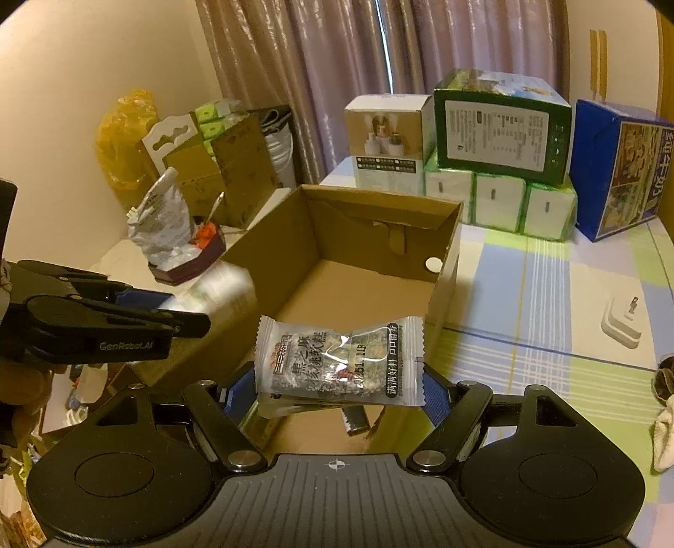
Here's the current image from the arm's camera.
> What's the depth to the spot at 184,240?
1.058 metres
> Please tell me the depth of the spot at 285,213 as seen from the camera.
0.390 metres
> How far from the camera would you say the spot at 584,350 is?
0.291 metres
